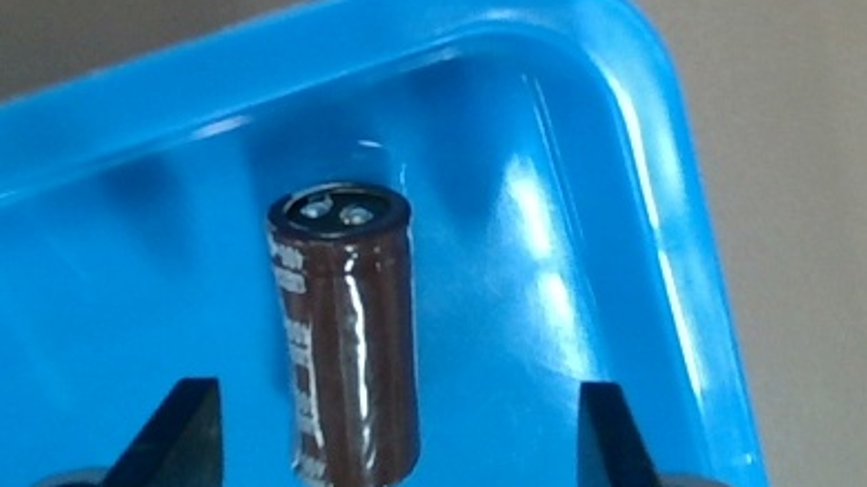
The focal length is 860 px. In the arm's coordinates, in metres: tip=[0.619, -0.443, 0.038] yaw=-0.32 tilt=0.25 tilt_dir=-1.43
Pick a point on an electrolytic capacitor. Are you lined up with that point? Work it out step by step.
Electrolytic capacitor: pixel (341, 328)
Where the gripper would land: (393, 400)
Error right in the image ≈ -0.009 m
Error up in the image ≈ 0.019 m
Image right, in the arm's axes = (cos(yaw), sin(yaw)) = (cos(-0.32), sin(-0.32)) = (0.949, -0.315)
Image up, in the arm's axes = (-sin(yaw), cos(yaw)) = (0.315, 0.949)
Move = error right * image right + error up * image up = -0.009 * (0.949, -0.315) + 0.019 * (0.315, 0.949) = (-0.003, 0.021) m
Goal = tip + move = (0.619, -0.443) + (-0.003, 0.021) = (0.616, -0.422) m
Length of the move = sqrt((-0.003)^2 + 0.021^2) = 0.021 m
Lined up (within 0.02 m)? 0.021 >= 0.02, so no
